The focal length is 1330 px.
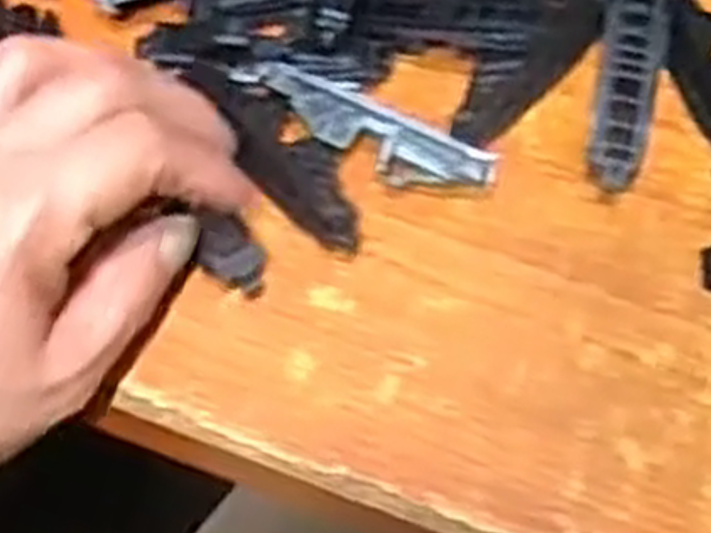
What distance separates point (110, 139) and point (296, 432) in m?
0.100

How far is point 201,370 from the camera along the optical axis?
390mm

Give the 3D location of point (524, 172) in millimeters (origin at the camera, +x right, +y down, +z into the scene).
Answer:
(55, -30, 426)

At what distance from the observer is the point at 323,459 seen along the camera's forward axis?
0.379 meters

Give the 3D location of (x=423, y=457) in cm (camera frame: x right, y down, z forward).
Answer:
(1.9, 5.5, 38.0)

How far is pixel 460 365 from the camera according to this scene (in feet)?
1.296

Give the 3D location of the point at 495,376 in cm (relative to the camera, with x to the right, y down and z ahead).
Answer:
(4.2, 3.3, 39.3)

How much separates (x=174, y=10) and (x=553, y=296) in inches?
6.27

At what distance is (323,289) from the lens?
405 mm

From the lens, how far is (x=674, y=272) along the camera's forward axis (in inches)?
16.28

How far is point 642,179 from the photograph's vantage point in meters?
0.429

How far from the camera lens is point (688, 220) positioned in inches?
16.65

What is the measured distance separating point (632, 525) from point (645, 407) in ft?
0.118

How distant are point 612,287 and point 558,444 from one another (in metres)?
0.056

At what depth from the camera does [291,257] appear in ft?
1.337

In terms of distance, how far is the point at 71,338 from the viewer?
1.161ft
